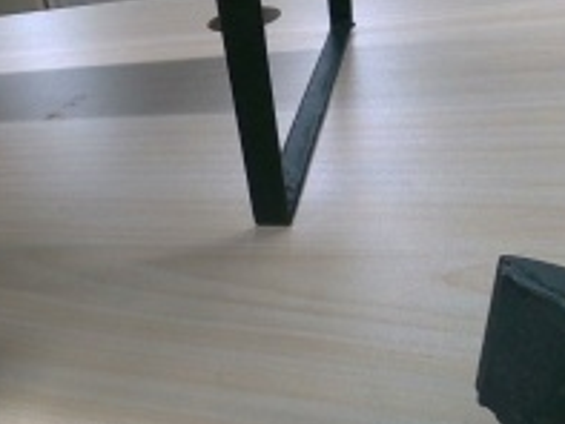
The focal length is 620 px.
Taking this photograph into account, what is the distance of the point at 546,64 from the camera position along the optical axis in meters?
0.398

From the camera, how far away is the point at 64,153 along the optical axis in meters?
0.366

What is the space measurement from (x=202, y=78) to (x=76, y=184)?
14.8 cm

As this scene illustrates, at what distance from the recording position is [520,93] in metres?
0.369

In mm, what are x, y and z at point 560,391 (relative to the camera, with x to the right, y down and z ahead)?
(35, 23, 88)

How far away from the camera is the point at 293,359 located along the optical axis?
21.8cm

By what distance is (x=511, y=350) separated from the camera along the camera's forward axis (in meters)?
0.096

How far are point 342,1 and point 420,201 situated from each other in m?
0.228

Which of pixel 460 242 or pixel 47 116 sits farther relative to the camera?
pixel 47 116

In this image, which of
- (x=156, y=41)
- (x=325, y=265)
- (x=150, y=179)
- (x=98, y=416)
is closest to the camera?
(x=98, y=416)

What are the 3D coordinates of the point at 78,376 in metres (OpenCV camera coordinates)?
(-0.073, 0.060, 0.214)

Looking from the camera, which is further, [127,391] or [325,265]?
[325,265]

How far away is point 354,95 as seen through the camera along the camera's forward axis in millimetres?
389

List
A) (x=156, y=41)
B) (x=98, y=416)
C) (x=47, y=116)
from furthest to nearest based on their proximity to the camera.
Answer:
(x=156, y=41) → (x=47, y=116) → (x=98, y=416)

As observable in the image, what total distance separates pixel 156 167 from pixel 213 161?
3.2 centimetres

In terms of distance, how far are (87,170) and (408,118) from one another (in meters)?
0.178

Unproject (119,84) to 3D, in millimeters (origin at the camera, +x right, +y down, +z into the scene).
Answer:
(-121, -95, 453)

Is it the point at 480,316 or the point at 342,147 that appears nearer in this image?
the point at 480,316

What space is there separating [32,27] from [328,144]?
42.2cm

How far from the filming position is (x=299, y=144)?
1.104ft

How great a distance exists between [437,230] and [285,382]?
10.1 centimetres

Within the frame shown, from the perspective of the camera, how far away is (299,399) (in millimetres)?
204

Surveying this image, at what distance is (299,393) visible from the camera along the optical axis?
206 mm
